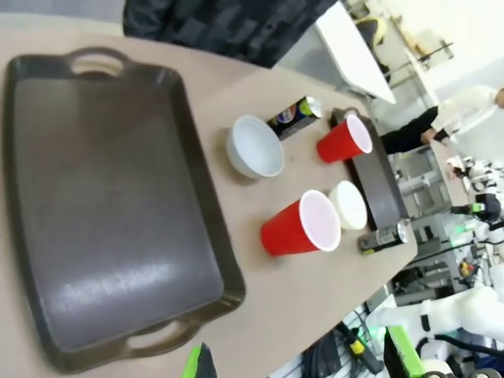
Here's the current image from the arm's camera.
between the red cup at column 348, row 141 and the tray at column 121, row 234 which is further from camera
the red cup

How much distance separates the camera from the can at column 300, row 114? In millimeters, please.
approx. 571 mm

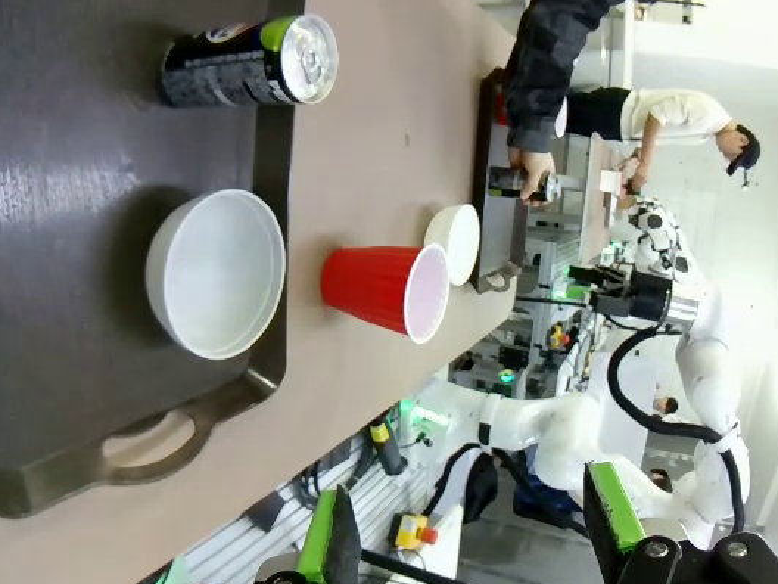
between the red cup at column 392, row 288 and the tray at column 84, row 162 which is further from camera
the red cup

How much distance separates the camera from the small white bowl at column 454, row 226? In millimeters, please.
approx. 702 mm

